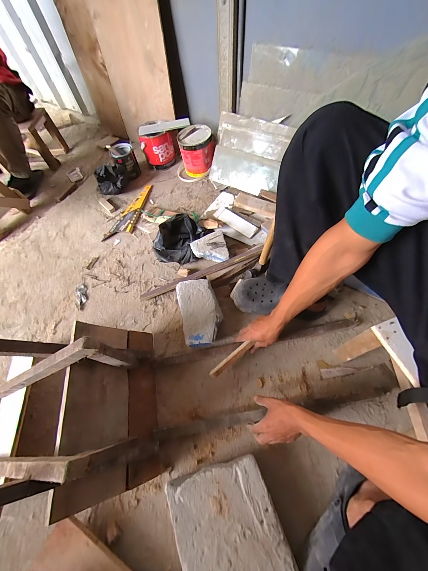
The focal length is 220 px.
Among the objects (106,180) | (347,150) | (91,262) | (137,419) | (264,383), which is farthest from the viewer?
(106,180)

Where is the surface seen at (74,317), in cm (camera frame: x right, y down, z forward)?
(-47.0, 10.8, 73.7)

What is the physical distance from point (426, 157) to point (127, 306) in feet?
2.515

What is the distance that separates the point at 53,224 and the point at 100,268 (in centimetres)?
36.8

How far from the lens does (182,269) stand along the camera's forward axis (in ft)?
2.620

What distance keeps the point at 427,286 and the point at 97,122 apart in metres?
1.788

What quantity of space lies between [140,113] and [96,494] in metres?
1.423

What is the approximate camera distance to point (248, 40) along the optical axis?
0.844 metres

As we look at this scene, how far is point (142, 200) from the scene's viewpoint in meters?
0.988

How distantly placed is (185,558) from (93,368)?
1.310 feet

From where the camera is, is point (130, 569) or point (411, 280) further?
point (130, 569)

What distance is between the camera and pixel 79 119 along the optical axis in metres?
1.444

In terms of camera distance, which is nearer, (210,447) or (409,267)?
(409,267)

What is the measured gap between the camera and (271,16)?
0.786 meters

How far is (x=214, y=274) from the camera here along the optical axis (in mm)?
731

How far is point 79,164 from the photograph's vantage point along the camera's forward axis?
1224mm

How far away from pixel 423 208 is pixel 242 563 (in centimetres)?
64.5

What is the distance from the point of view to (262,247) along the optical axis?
2.429ft

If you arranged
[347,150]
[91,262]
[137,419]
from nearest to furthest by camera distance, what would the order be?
[347,150] → [137,419] → [91,262]

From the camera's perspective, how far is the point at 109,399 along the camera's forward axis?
50.5cm

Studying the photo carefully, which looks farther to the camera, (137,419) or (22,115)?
(22,115)

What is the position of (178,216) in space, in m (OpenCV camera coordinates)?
(-0.128, -0.249, 0.789)

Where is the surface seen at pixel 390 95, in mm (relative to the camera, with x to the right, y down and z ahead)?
(529, -568, 652)
